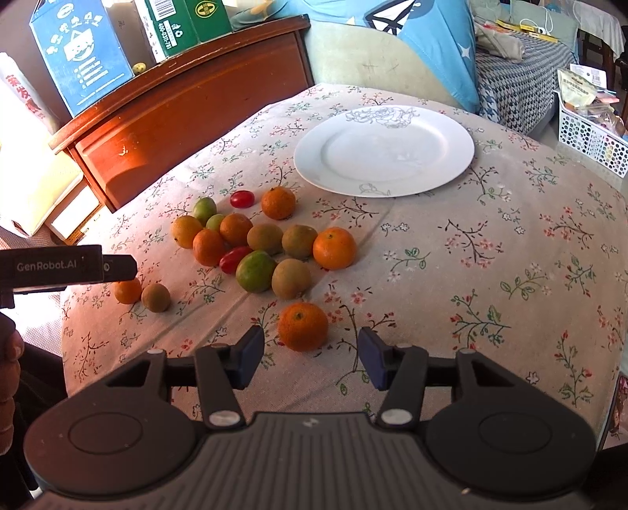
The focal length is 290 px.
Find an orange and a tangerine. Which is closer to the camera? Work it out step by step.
Orange: pixel (302, 326), depth ≈ 17.1 cm
Tangerine: pixel (278, 201), depth ≈ 26.2 cm
Compare the depths: 17.1 < 26.2
Answer: orange
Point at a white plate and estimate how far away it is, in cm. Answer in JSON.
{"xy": [371, 151], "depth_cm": 30.9}
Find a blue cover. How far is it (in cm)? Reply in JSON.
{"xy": [437, 29], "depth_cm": 26.5}
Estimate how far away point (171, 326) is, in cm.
22.0
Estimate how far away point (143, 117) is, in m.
0.36
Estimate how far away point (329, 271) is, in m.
0.22
